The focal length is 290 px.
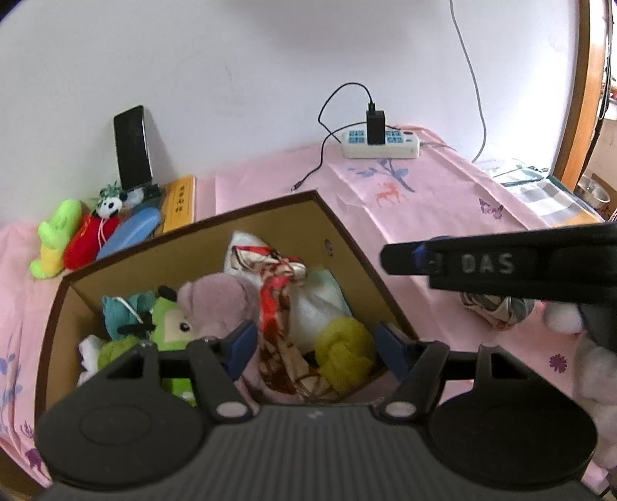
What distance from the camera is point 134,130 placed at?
0.420m

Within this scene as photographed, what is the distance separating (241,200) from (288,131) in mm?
207

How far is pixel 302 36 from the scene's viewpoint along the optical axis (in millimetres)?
443

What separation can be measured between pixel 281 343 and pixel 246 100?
1.610ft

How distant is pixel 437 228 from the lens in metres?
0.390

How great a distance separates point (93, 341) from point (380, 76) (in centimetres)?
70.1

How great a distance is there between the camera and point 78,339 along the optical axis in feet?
0.722

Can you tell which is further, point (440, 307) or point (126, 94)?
point (126, 94)

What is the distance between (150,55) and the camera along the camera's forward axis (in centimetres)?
36.6

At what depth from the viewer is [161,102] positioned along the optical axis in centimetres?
43.6

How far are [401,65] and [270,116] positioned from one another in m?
0.330

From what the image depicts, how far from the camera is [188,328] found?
0.743ft

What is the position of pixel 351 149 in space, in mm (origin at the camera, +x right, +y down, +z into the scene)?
(68, -216, 552)

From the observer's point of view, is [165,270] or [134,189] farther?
[134,189]

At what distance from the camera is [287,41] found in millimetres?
443

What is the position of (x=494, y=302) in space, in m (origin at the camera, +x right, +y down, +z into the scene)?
(0.177, 0.047, 0.247)

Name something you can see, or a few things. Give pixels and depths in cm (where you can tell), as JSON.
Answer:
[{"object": "blue case", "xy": [131, 231], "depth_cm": 39.3}, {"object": "grey rolled cloth", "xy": [498, 308], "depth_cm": 24.2}, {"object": "red patterned scarf", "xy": [276, 297], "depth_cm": 20.5}, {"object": "pale plush", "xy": [594, 370]}, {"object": "yellow knot", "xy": [343, 355], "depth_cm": 20.0}, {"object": "power strip", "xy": [380, 149], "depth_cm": 54.2}]

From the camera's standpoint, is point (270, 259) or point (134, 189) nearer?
point (270, 259)
